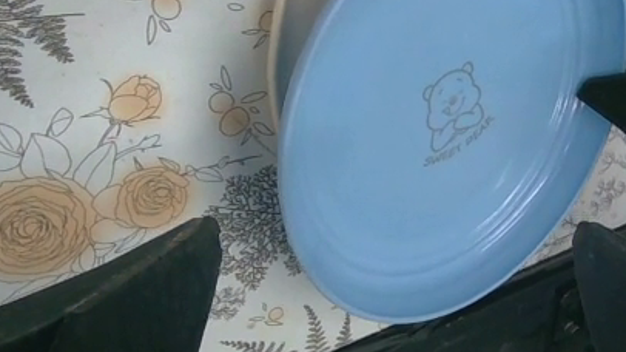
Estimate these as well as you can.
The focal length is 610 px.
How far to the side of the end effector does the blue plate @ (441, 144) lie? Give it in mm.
right by 20 mm
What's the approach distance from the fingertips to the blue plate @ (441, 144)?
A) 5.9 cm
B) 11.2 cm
B) 11.2 cm
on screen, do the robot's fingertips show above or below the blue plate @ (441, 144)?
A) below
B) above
A) below
